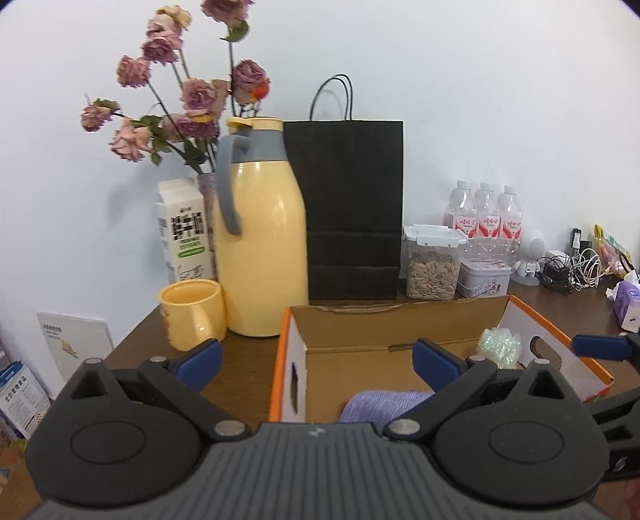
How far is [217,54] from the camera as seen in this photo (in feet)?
1.69

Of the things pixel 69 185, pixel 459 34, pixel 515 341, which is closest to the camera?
pixel 515 341

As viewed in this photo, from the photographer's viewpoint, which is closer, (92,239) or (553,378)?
(553,378)

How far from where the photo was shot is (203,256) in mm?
504

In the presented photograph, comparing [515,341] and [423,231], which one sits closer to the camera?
[515,341]

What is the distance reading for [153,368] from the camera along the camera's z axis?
0.273 feet

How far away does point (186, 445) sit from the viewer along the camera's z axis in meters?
0.05

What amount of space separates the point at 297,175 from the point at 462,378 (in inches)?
18.91

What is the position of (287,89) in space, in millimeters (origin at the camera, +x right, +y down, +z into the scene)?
(-64, -373, 546)

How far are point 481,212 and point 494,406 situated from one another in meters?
0.63

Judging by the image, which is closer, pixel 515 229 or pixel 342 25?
pixel 342 25

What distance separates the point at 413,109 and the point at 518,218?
33.7 cm

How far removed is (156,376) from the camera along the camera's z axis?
7.8cm

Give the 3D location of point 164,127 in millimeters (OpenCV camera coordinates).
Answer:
(-288, -262, 462)

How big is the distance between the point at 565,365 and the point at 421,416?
0.33m

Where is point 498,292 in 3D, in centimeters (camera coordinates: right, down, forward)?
(36.7, 5.1, 52.9)

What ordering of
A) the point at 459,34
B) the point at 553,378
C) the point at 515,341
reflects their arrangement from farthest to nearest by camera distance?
the point at 459,34 → the point at 515,341 → the point at 553,378

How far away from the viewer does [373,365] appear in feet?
1.18

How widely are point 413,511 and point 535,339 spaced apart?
0.38 m

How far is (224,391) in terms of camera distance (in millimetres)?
314

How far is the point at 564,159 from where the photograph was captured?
551 mm

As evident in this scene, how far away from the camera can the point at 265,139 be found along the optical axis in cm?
37.3

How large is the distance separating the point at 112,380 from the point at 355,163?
19.23 inches
